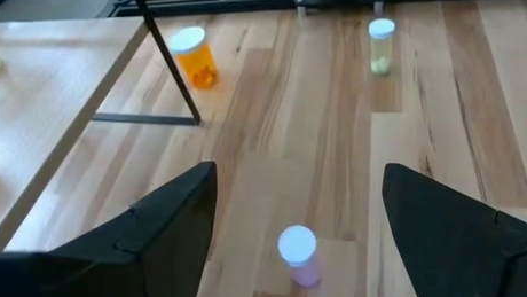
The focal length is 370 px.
Looking at the image, the pink bottle at pixel 298,241 is positioned relative to the yellowish medicine bottle at pixel 188,45 in this vertical direction: down.
For the pink bottle at pixel 298,241 to get to the yellowish medicine bottle at pixel 188,45, it must be dragged across the image to the left.
In terms of distance from the viewer, the pink bottle at pixel 298,241 is, compared with the yellowish medicine bottle at pixel 188,45, closer.
